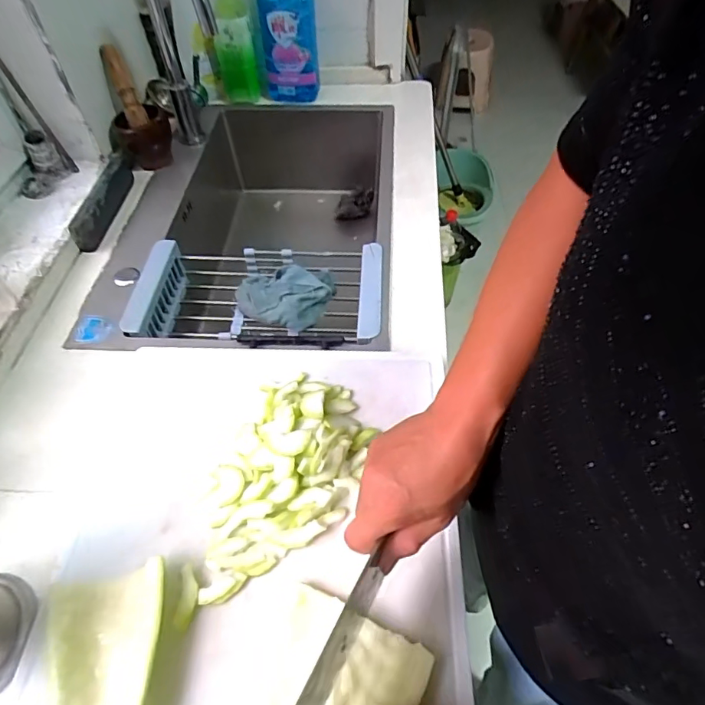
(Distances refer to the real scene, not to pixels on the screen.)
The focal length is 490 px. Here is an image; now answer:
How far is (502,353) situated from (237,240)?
88.5cm

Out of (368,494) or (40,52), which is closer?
(368,494)

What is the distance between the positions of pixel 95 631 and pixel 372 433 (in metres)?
0.314

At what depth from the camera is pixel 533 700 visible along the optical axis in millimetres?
414

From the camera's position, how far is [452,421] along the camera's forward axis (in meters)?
0.357

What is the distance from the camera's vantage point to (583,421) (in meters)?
0.240

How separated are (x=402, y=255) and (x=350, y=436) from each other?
0.344 meters

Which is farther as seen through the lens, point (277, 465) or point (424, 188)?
point (424, 188)

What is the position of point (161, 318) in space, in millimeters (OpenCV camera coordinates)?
(-295, -53, 763)

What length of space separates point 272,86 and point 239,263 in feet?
1.475

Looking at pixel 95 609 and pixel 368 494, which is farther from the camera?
pixel 95 609

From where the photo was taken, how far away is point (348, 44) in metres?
1.092

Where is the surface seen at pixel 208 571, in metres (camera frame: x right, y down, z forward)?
(-0.136, 0.208, 0.469)

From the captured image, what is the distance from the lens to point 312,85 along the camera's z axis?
1014 mm

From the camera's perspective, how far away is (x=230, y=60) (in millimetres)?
945

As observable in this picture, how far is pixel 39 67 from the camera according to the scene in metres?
0.716

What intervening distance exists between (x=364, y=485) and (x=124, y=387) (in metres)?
0.400

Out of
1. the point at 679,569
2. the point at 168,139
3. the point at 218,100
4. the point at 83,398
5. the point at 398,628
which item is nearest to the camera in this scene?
the point at 679,569

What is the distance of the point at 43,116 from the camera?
787 millimetres

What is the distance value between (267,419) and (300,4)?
807 mm

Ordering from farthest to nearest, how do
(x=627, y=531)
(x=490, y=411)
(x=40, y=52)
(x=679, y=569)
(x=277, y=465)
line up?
(x=40, y=52) > (x=277, y=465) > (x=490, y=411) > (x=627, y=531) > (x=679, y=569)

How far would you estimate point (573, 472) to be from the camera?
261 mm

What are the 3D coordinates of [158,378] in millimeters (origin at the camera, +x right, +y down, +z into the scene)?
(-245, 33, 622)
